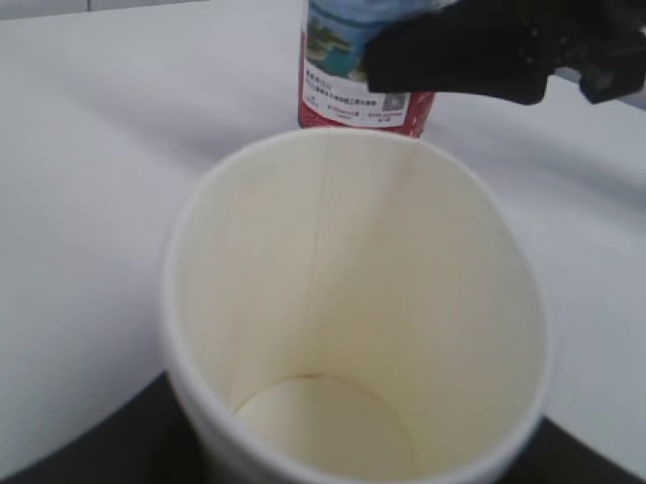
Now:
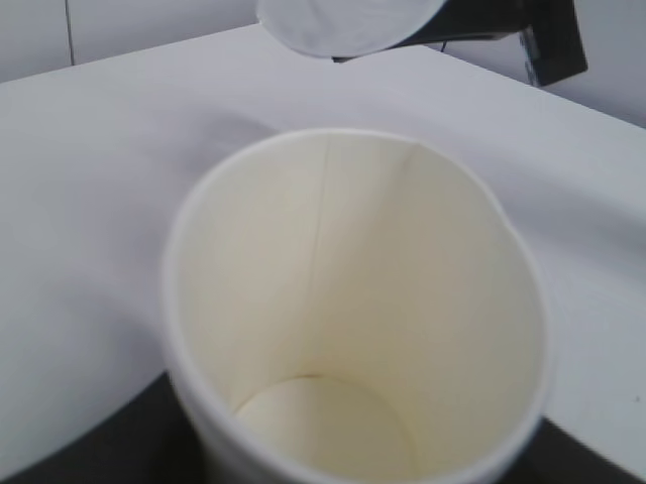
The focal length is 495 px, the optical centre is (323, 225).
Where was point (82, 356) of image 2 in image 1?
[102, 230]
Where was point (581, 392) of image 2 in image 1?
[579, 312]
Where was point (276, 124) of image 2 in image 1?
[295, 76]
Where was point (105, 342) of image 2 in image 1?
[124, 222]
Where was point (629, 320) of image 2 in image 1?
[631, 262]
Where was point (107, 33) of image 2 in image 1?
out of view
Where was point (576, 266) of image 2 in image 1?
[583, 216]
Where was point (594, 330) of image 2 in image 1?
[595, 266]
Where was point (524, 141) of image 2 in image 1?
[538, 114]
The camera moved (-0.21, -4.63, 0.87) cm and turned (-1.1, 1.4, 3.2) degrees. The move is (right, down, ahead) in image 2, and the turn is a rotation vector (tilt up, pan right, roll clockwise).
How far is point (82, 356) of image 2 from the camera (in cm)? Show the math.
In image 1: (102, 230)
Lens distortion: small
With the camera's turn undone = (102, 230) rotated by (1.1, -1.4, -3.2) degrees = (88, 233)
Disparity in y = 233 - 356 = -123 px
Pixels from centre = 233 - 225 = 8 px
Depth = (focal length × move down - pixels from centre × move ahead) / disparity = (495 × (-4.63) - 8 × 0.87) / (-123) = (-2291.85 - 6.96) / (-123) = -2298.81 / (-123) = 18.7 cm
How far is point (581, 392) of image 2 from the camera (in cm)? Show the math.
In image 1: (579, 312)
Lens distortion: small
With the camera's turn undone = (579, 312) rotated by (1.1, -1.4, -3.2) degrees = (567, 287)
Disparity in y = 287 - 392 = -105 px
Pixels from centre = 287 - 225 = 62 px
Depth = (focal length × move down - pixels from centre × move ahead) / disparity = (495 × (-4.63) - 62 × 0.87) / (-105) = (-2291.85 - 53.94) / (-105) = -2345.79 / (-105) = 22.3 cm
